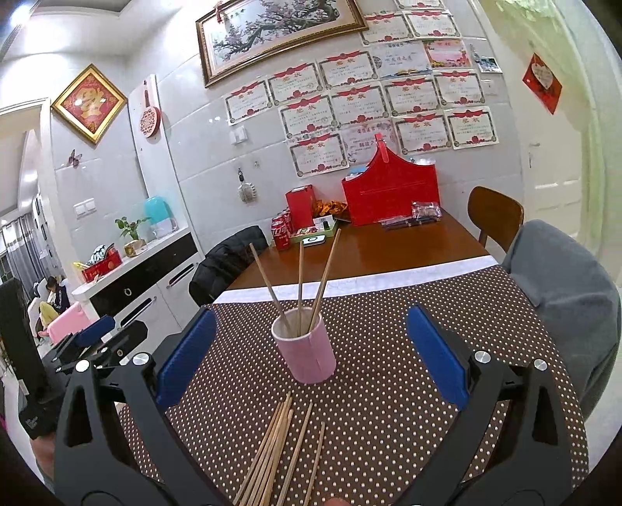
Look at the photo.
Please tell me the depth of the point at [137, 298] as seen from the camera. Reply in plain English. Estimated at 100.7 cm.
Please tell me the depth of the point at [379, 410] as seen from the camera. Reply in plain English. Estimated at 26.4 cm.
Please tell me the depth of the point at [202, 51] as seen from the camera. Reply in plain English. Estimated at 100.9 cm.
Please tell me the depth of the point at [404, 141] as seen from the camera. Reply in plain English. Estimated at 103.4 cm.
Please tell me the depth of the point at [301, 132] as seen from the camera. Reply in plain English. Estimated at 113.3 cm.
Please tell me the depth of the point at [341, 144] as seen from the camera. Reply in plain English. Estimated at 111.3 cm.
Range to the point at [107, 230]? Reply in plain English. It's about 110.9 cm away.
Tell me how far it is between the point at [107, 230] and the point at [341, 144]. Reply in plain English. Around 149.6 cm.
